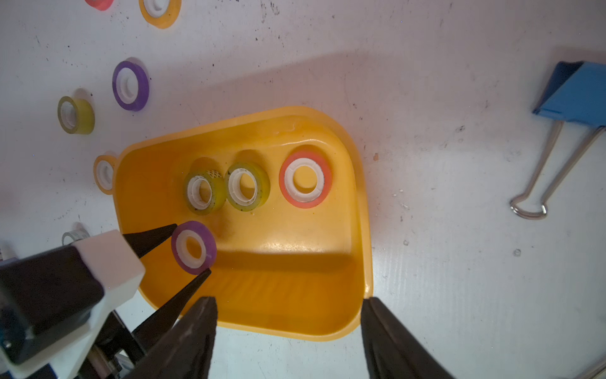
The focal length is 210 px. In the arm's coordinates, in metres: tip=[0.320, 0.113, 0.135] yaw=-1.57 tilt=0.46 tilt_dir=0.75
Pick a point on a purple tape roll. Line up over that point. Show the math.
Purple tape roll: pixel (193, 250)
Going straight down, the gripper lands at: (336, 227)
Offset right in the picture ≈ -0.158 m
Offset up in the picture ≈ -0.035 m
Picture right, in the arm's axes = (cos(yaw), sin(yaw)) = (cos(-1.57), sin(-1.57)) = (0.001, -1.000)
Picture up, in the arm's axes = (-sin(yaw), cos(yaw)) = (1.000, 0.001)
Move = offset right · picture right + offset up · picture up = -0.158 · (0.001, -1.000) + (-0.035) · (1.000, 0.001) = (-0.035, 0.158) m
Target = tip + move = (0.320, 0.113) + (-0.035, 0.158) = (0.285, 0.271) m
Distance to move = √((-0.035)² + 0.158²) = 0.162 m
Lined up to begin with (within 0.02 m)? 0.162 ≥ 0.02, so no
